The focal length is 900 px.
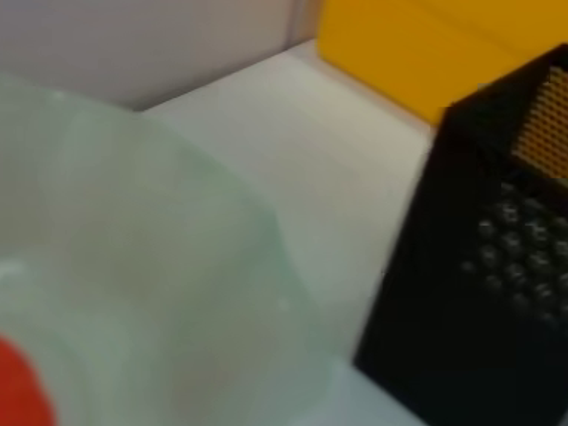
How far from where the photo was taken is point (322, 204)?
0.388 m

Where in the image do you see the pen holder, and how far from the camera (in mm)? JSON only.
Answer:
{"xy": [555, 266], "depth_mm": 246}

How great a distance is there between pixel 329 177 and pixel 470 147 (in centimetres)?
15.6

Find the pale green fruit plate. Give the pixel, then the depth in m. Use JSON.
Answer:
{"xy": [186, 279], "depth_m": 0.302}

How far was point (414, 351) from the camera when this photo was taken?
29.5 cm

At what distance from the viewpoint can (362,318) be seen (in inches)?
13.37

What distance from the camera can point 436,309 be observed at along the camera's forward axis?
0.923 ft

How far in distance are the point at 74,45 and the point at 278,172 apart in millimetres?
100

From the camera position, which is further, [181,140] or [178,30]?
[178,30]

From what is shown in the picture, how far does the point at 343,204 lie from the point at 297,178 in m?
0.024

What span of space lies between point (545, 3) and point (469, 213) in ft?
0.507

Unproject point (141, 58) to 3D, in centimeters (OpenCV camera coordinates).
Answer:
(-6.3, -6.9, 40.6)

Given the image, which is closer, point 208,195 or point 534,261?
point 534,261

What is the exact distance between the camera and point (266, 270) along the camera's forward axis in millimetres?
278

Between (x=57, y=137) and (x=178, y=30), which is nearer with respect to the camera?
(x=57, y=137)

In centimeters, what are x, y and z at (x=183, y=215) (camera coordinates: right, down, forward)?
(-3.4, 0.1, 30.8)

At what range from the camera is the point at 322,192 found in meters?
0.395

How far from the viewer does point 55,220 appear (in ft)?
1.064

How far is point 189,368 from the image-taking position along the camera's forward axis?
289 mm
